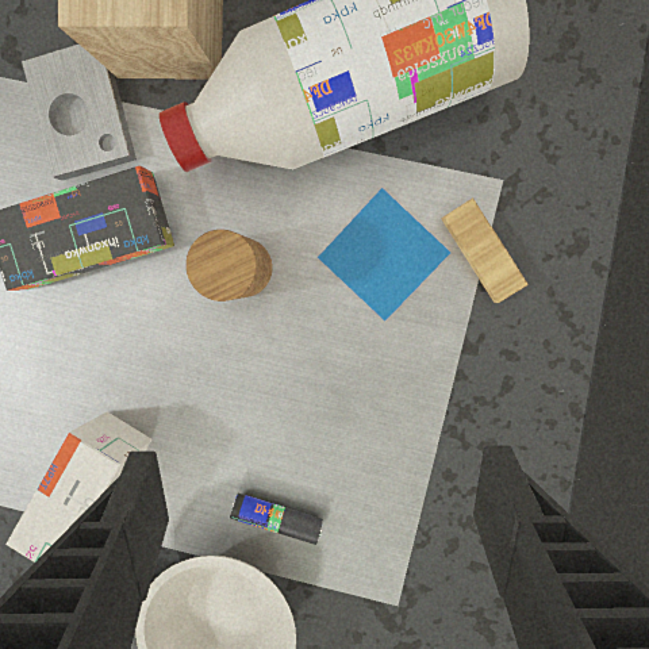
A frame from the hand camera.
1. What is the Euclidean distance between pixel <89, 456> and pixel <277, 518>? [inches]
4.1 inches
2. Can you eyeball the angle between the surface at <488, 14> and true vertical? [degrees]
69°
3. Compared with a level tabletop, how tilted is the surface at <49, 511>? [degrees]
0°
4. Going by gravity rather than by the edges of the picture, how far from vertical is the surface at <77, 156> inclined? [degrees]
90°
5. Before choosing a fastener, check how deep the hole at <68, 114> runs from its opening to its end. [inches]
0.3 inches
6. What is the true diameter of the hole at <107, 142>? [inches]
0.4 inches
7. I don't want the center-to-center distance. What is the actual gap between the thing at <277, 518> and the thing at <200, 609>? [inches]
0.7 inches
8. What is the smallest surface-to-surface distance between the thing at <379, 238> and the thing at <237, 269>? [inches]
1.0 inches
